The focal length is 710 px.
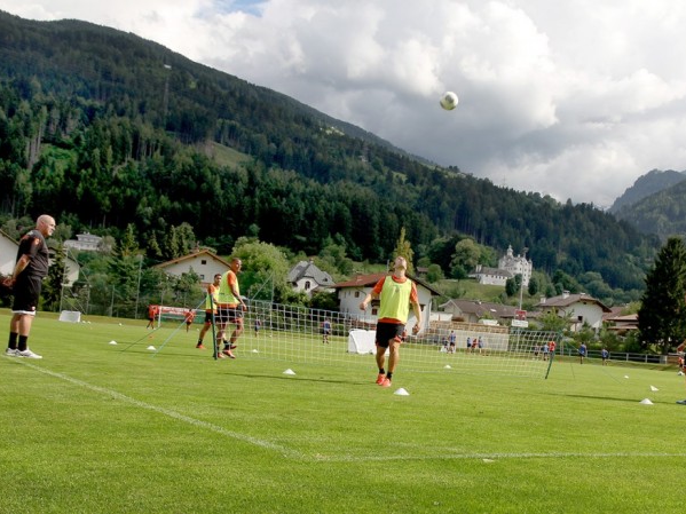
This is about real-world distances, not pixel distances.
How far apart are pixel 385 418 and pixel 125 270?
71.0 m

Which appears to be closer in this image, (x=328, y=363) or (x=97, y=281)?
(x=328, y=363)

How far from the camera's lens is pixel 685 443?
798 centimetres

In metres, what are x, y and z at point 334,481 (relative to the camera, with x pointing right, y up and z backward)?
(-0.05, -1.55, -4.88)

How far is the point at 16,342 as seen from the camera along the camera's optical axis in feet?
42.4

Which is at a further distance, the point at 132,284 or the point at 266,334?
the point at 132,284

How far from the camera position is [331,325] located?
27.6m

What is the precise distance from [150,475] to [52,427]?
1798 mm

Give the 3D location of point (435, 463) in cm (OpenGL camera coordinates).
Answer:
(75, -167, -570)

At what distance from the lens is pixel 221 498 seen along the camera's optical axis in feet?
14.1

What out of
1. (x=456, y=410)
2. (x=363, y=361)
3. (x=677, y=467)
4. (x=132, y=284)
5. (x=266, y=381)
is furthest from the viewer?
(x=132, y=284)

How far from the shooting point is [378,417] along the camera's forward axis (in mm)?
8132

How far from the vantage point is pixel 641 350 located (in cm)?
7399

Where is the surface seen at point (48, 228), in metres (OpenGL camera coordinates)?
(-4.96, 0.48, -12.04)

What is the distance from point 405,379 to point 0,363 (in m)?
7.71

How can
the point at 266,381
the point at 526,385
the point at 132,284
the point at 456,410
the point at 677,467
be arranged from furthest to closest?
1. the point at 132,284
2. the point at 526,385
3. the point at 266,381
4. the point at 456,410
5. the point at 677,467

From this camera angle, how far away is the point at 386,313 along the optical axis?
41.5ft

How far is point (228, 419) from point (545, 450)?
3139 millimetres

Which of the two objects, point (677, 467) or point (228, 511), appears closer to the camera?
point (228, 511)

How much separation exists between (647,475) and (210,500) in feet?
12.3

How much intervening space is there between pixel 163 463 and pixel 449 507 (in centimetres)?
207

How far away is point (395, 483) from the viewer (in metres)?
4.93

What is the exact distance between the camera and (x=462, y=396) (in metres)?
11.7
